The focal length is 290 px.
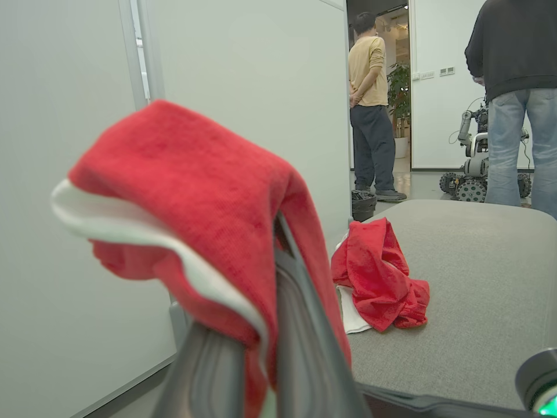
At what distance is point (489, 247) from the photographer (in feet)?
2.42

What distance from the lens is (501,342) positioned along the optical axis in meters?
0.43

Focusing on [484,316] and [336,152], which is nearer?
[484,316]

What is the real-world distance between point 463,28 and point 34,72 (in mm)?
4048

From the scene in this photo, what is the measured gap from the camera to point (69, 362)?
615 millimetres

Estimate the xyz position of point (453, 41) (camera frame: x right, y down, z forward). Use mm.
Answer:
(1975, -1894, 3260)

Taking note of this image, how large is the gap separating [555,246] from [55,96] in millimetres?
1232

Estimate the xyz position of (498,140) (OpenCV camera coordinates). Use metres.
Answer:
(1.085, -0.341, 1.465)

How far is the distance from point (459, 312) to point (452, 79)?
374.2cm

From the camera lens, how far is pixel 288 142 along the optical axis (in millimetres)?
1133

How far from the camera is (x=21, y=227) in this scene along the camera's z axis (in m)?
0.52

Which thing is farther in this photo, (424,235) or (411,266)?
(424,235)

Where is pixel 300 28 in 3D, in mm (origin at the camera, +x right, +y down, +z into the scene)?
(91, -728, 1123)

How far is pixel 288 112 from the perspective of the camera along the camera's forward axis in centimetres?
111.1

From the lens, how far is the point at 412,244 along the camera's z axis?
2.511ft

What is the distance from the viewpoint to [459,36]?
321.7 centimetres

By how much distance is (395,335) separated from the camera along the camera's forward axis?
452 mm

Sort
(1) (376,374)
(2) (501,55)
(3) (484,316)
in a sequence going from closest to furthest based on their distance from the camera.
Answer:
(1) (376,374) → (3) (484,316) → (2) (501,55)

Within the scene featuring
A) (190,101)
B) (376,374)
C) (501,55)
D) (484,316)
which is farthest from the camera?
(501,55)

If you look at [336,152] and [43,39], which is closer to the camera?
[43,39]

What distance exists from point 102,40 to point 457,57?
3.85 m

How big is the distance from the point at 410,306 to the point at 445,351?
7.0 centimetres

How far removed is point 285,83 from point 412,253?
0.75 meters
